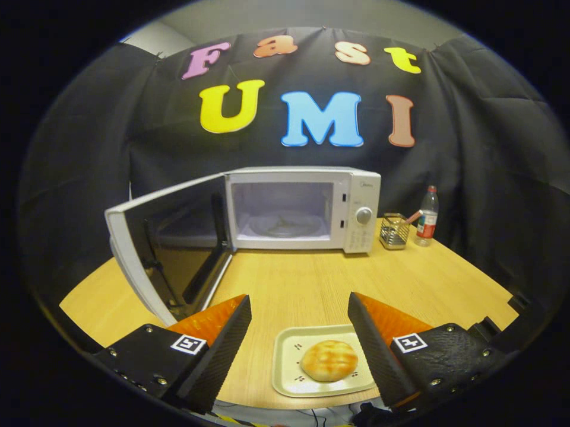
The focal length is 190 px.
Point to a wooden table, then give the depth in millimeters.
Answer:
(296, 285), 375 millimeters

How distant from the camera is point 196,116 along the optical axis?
73.8 cm

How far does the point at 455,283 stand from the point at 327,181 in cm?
44.1

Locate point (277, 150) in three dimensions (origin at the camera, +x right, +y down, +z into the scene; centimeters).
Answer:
(-3.5, -30.5, 78.6)

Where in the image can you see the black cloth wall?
(485, 166)

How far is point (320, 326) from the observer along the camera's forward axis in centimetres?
26.2

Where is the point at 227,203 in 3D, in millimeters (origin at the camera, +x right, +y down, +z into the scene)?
(-141, -28, 464)

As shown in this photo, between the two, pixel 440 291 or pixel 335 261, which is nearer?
pixel 440 291

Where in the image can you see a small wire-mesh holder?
(393,232)

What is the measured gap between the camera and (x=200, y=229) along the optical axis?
0.337 meters

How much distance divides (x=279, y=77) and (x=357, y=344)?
41.72 inches

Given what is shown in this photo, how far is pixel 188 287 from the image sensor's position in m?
0.257

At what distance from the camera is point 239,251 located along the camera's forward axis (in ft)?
1.692

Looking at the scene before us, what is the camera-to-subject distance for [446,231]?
0.686 m

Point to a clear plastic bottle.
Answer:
(427, 216)

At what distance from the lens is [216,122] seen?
75.1 cm

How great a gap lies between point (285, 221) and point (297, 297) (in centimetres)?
32.9

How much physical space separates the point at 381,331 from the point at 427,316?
29.8cm

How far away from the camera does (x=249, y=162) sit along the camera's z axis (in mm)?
805

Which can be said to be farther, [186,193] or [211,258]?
[211,258]

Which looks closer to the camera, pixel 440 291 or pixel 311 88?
pixel 440 291
